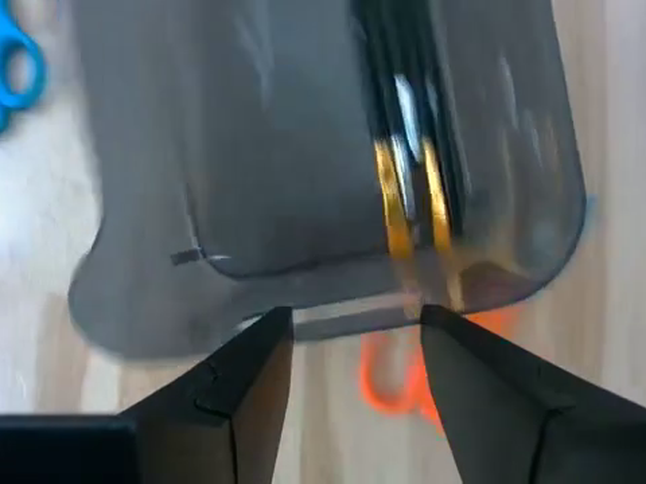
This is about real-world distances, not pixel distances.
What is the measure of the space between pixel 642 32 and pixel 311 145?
0.14m

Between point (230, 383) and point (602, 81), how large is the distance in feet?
0.63

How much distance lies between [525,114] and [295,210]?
10.6 centimetres

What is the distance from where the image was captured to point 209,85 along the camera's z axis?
20.0cm

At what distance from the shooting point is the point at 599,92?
0.588ft

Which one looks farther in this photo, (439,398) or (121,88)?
(121,88)

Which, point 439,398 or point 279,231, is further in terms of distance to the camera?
point 279,231

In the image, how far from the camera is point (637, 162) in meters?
0.18

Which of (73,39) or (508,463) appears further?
(73,39)

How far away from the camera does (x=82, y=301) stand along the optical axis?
203 mm

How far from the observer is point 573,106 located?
18.0 centimetres

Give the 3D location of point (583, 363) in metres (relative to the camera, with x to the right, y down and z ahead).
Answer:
(0.107, 0.050, 0.177)

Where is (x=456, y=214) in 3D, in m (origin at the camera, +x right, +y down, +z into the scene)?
(0.057, -0.012, 0.186)

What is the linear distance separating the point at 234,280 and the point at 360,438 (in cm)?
8.9

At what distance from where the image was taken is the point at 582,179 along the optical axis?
0.588 ft

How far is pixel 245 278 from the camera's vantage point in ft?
0.65

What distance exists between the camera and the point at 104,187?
0.20 meters

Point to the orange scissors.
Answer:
(388, 387)
